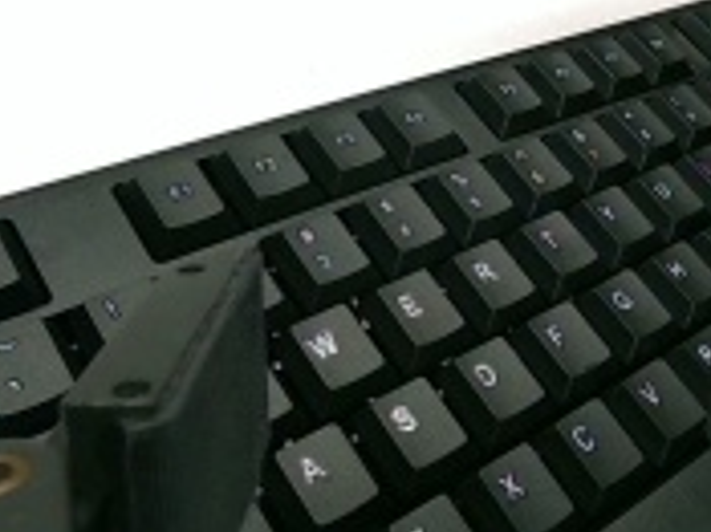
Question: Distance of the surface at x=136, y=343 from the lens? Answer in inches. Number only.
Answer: 3.2

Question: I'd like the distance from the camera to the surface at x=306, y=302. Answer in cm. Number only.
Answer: 16.3

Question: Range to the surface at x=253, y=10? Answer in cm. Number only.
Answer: 24.1

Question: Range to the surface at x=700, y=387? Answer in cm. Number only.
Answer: 17.1

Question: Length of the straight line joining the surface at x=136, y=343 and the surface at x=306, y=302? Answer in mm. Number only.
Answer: 83

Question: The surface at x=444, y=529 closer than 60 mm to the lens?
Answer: No.

